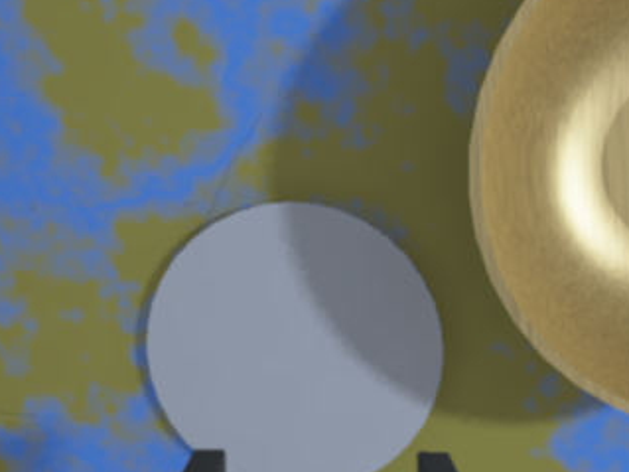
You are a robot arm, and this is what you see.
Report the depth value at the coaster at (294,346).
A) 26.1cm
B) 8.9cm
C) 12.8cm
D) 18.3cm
A

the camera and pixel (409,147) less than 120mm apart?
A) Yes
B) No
B

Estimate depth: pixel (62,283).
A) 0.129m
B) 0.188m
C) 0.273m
C

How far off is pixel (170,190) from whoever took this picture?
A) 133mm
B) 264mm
B

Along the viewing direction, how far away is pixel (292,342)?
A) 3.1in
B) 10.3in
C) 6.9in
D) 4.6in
B

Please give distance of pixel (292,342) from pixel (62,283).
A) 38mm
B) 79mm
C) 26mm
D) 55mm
B

